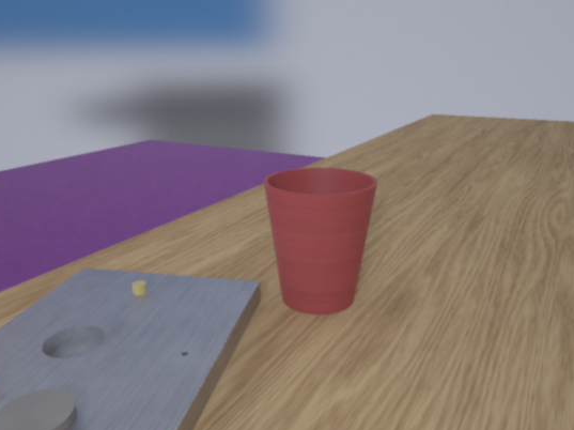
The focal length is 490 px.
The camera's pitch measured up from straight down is 72 deg.
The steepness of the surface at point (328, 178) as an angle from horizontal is 82 deg.
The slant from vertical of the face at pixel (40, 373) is 90 deg.
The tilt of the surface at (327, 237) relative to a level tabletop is 83 deg.
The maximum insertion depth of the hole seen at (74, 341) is 0.4 inches.
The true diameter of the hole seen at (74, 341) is 1.5 inches.
